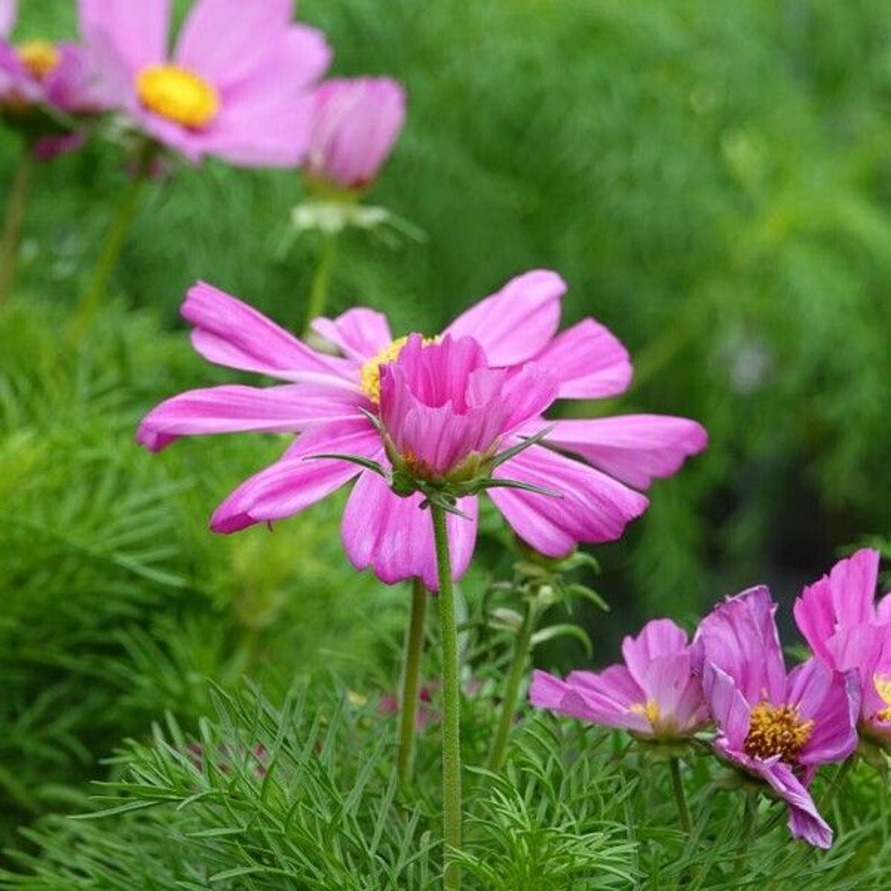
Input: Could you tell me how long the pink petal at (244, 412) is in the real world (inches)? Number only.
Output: 1.0
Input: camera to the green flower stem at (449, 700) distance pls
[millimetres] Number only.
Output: 294
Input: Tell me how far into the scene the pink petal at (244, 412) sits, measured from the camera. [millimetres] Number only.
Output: 316
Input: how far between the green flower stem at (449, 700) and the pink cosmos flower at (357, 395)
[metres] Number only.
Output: 0.047
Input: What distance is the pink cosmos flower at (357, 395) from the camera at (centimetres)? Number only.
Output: 32.3
